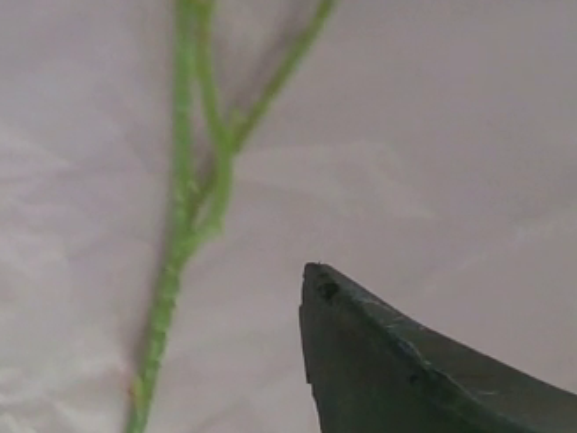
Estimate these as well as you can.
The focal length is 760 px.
Operator: Checking: how far is pixel [516, 11] from my camera right now? A rough figure will do.
Robot: roughly 0.22 m
Operator: How much more depth does pixel [261, 74] have than pixel [435, 349]? A rough figure will do.
Robot: roughly 0.09 m
Operator: camera to pixel [122, 9] distance pls
A rough figure will do.
Robot: roughly 0.18 m
